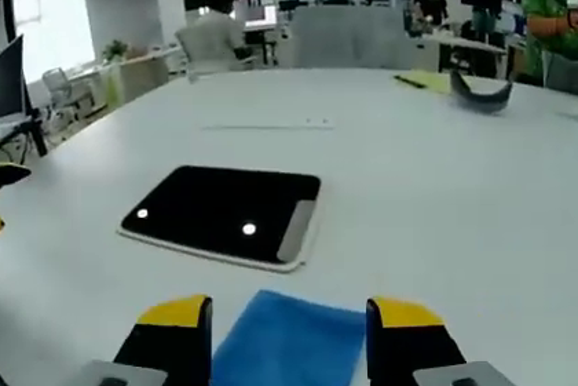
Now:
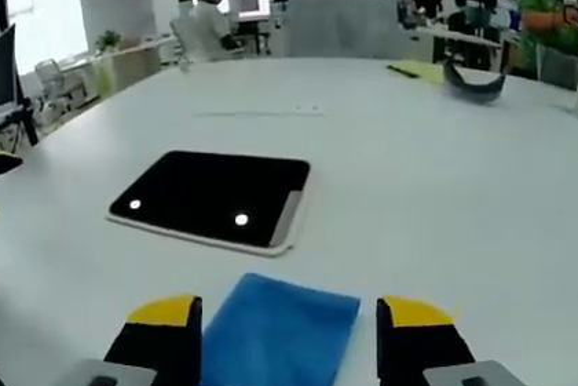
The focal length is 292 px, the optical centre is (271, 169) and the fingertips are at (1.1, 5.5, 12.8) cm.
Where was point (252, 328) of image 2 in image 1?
[267, 345]
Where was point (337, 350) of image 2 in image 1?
[349, 365]
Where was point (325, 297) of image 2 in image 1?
[340, 313]
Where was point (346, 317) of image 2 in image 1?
[358, 332]
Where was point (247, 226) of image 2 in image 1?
[254, 236]
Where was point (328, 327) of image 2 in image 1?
[340, 342]
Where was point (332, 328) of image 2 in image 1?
[344, 343]
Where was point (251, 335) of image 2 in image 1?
[266, 352]
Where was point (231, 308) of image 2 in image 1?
[246, 325]
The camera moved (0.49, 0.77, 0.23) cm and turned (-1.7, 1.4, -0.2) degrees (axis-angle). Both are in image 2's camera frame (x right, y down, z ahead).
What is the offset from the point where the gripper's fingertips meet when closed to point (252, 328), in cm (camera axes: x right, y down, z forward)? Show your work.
Same point in image 1: (267, 345)
Lens distortion: too large to triangulate
Estimated depth ≈ 18.0 cm
Right of the camera ≈ -1.3 cm
Down from the camera ≈ 11.0 cm
Offset = (right, down, depth) - fingertips = (-1.3, 11.0, 18.0) - (1.1, 5.5, 12.8) = (-2.4, 5.5, 5.2) cm
Would the fingertips close on that exact spot? no
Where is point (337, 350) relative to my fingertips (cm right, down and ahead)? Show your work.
Same point in image 1: (349, 365)
Lens distortion: too large to triangulate
Estimated depth ≈ 15.9 cm
Right of the camera ≈ 4.3 cm
Down from the camera ≈ 11.8 cm
Offset = (right, down, depth) - fingertips = (4.3, 11.8, 15.9) - (1.1, 5.5, 12.8) = (3.2, 6.3, 3.1) cm
Would the fingertips close on that exact spot? no
